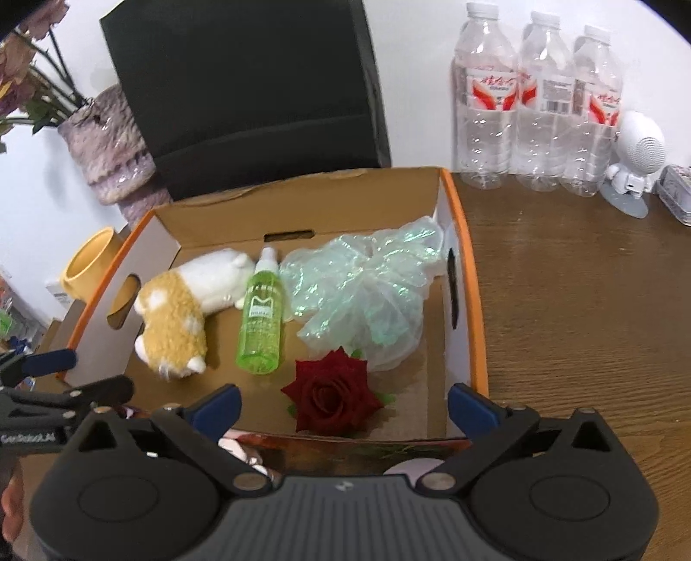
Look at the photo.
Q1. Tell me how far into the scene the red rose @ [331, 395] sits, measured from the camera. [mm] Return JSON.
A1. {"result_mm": 193}

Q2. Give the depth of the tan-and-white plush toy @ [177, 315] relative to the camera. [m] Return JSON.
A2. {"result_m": 0.234}

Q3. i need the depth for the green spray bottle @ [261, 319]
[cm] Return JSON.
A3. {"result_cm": 23.5}

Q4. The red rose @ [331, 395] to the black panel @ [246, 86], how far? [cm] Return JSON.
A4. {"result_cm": 25.8}

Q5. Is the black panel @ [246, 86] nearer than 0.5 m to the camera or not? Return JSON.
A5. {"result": true}

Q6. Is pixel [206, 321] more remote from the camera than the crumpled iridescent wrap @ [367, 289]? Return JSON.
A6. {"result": true}

